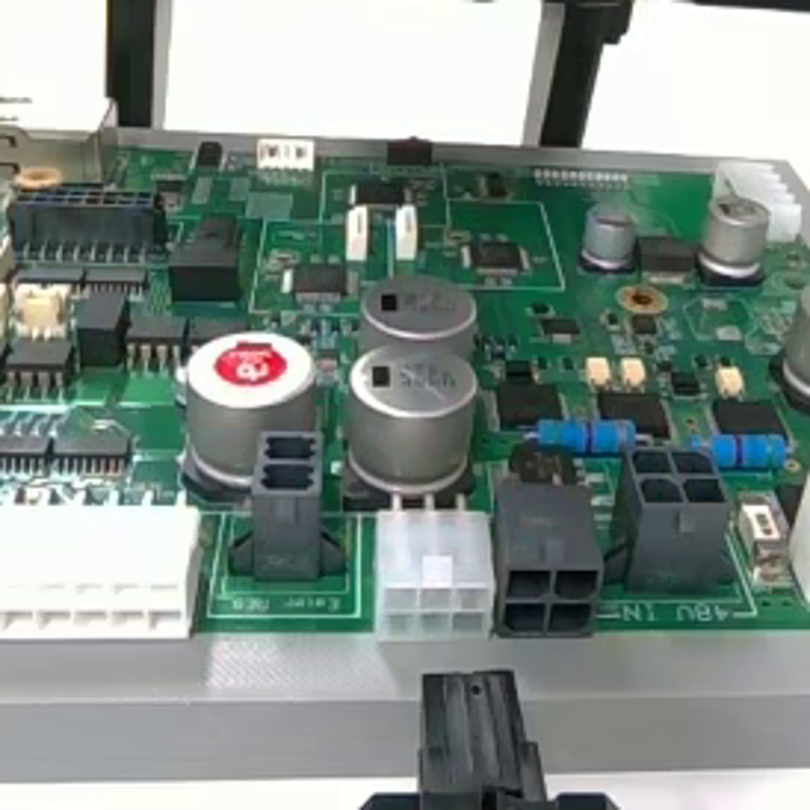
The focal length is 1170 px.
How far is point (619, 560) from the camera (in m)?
0.158
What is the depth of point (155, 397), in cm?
18.9
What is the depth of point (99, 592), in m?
0.139
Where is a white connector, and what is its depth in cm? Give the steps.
Pixel: (424, 569)
Edge pixels: (434, 512), (434, 637)
Apparent size = 637 - 512 = 125 px
Real size ≈ 1.6 cm
Distance from the camera = focal length * real size / apparent size = 1170 * 1.6 / 125 = 15.0 cm
